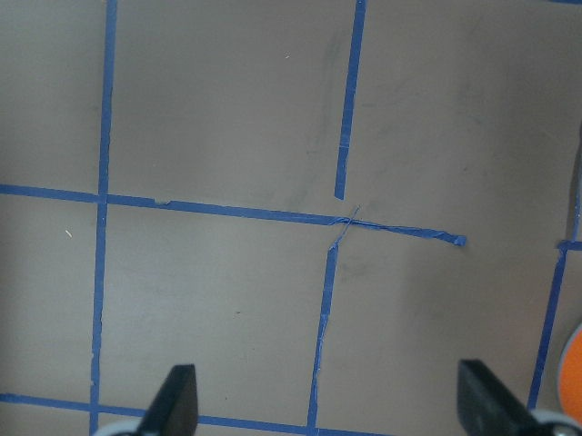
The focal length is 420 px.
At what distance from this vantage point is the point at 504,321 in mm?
444

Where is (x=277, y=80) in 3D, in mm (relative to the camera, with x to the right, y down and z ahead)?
(-14, -137, 414)

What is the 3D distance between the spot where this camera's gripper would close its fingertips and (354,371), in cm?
31.9

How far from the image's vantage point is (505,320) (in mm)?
444

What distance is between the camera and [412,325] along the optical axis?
44.7cm

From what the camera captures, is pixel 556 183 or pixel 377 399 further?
pixel 377 399

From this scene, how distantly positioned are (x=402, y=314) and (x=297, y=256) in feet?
0.416

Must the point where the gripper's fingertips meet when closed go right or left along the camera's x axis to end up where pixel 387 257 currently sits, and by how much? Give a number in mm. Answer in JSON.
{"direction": "right", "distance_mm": 87}

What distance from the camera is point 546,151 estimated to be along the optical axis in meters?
0.418

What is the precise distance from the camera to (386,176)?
1.396 feet

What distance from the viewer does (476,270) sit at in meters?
0.437

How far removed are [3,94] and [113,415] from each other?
361 millimetres

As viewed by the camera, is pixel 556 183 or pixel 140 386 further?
pixel 140 386

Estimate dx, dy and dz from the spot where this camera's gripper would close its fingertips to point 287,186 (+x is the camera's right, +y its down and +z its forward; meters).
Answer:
(-0.017, -0.091, 0.269)

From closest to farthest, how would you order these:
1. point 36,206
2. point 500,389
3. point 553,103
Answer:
1. point 500,389
2. point 553,103
3. point 36,206

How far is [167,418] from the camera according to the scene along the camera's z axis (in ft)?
0.368

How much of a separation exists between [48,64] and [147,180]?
14.8 centimetres

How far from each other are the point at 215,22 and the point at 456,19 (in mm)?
230

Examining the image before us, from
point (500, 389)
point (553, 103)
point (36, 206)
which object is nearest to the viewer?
point (500, 389)

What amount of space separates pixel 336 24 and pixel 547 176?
0.850 ft

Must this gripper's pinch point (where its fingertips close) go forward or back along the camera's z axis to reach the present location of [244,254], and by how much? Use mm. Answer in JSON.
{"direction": "forward", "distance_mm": 280}

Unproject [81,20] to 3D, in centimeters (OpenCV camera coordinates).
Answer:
(-20.6, -19.5, 41.1)

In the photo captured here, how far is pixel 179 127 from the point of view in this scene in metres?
0.423

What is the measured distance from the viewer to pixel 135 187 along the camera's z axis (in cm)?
43.3

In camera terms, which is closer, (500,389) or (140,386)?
(500,389)

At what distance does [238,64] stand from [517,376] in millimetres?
438

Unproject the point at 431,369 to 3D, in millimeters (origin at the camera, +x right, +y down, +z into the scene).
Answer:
(150, 161, 454)
